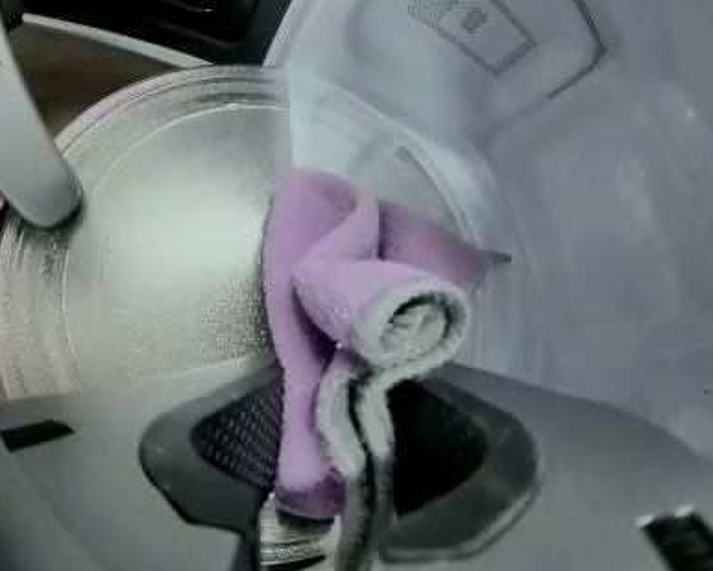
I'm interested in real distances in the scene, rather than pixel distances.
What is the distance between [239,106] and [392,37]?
0.133 m

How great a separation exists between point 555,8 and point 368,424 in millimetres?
299

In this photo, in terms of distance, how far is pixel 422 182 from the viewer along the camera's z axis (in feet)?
0.662

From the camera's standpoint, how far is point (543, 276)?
27.1 centimetres

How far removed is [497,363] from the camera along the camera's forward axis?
0.681 ft

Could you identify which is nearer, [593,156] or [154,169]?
[154,169]

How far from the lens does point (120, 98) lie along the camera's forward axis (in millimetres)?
90

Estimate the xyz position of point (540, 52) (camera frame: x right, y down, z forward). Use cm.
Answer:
(18.2, -21.0, 17.9)

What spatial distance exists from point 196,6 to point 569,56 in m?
0.324

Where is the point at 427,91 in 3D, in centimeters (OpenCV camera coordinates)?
(6.8, -17.5, 21.2)

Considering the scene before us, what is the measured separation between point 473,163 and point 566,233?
0.124 m

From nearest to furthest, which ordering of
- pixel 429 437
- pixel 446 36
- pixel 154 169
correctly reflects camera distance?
pixel 429 437 → pixel 154 169 → pixel 446 36

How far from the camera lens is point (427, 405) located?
0.082 m

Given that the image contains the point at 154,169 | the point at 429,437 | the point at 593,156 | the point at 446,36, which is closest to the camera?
the point at 429,437

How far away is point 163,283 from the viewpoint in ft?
0.348

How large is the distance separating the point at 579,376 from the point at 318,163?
295 mm

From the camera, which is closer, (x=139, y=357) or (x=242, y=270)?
(x=139, y=357)

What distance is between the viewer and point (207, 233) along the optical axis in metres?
0.117

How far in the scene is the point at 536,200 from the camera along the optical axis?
27.0 centimetres

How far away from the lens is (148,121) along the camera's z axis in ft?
0.331

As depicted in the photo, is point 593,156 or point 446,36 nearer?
point 446,36

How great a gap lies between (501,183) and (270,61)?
272mm

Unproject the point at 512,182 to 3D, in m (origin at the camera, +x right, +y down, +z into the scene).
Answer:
(0.183, -0.112, 0.284)
